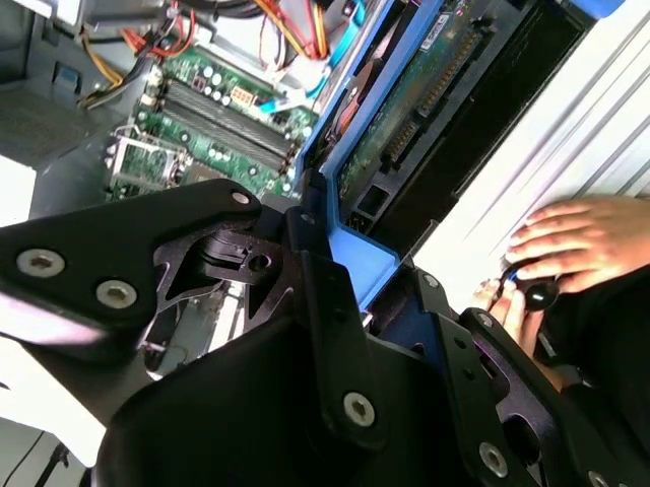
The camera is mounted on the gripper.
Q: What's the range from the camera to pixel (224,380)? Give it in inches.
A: About 2.6 in.
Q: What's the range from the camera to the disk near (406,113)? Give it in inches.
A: About 5.0 in.
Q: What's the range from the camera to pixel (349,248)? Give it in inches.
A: About 5.1 in.
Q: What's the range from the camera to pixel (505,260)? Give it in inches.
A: About 19.5 in.
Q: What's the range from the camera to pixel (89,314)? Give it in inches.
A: About 2.4 in.
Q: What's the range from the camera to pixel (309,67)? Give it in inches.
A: About 14.8 in.
